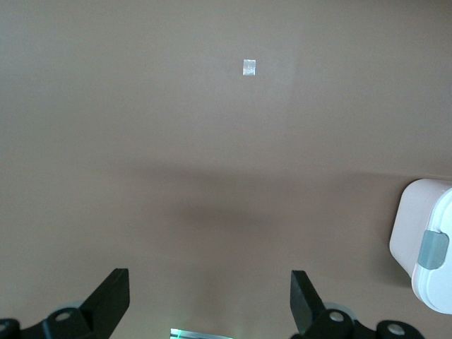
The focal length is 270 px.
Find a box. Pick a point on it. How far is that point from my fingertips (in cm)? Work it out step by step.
Where the fingertips would meet: pixel (211, 276), depth: about 16.4 cm
Box: pixel (419, 244), depth: about 48.2 cm
Forward = object depth - fingertip depth = 48.2 - 16.4 = 31.8 cm
Right of the fingertips: about 35.1 cm
Down from the fingertips: about 6.5 cm
Total distance = sqrt(forward^2 + right^2 + down^2) = sqrt(31.8^2 + 35.1^2 + 6.5^2) = 47.8 cm
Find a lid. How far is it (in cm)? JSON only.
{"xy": [432, 275], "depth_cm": 46.0}
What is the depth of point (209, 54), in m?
0.53
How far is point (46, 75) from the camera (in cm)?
54.9
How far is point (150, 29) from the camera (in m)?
0.53
